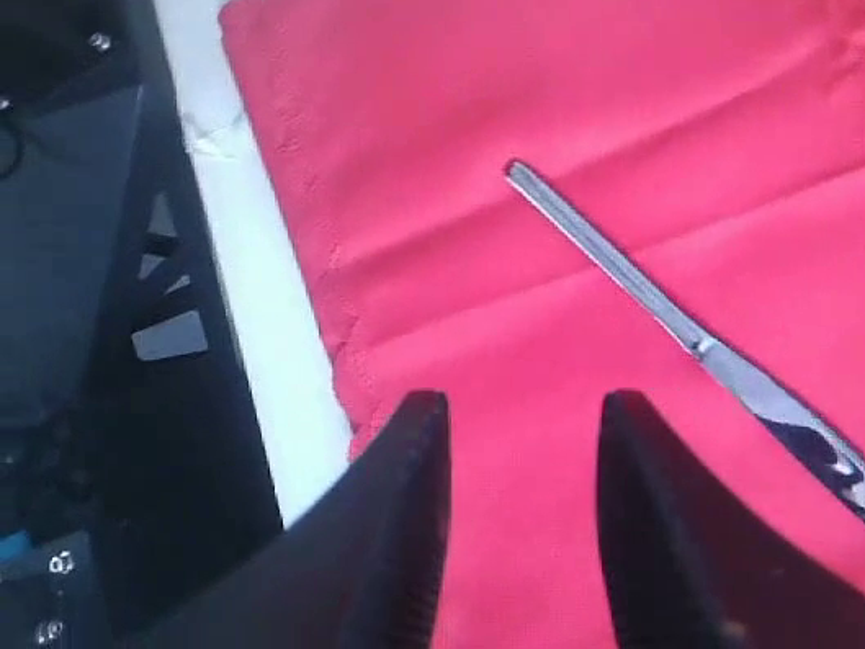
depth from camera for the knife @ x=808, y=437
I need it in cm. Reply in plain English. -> The camera sees the knife @ x=808, y=437 at a depth of 29.2cm.
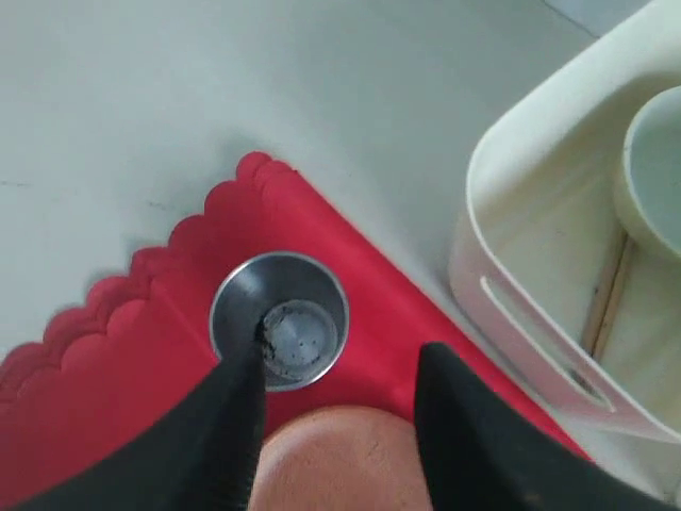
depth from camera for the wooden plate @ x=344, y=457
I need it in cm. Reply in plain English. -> The camera sees the wooden plate @ x=344, y=457 at a depth of 32.4cm.
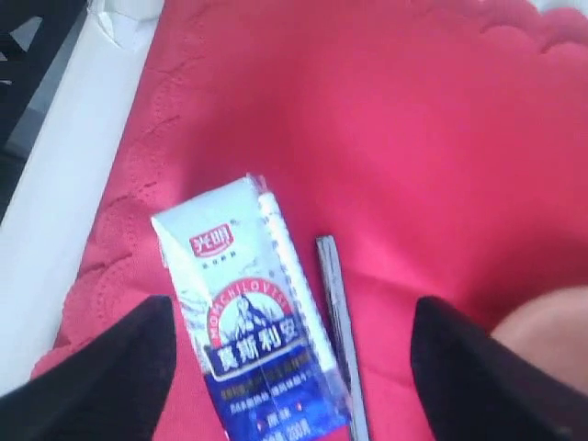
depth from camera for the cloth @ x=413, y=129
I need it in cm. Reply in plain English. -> The camera sees the cloth @ x=413, y=129 at a depth of 25.3cm.
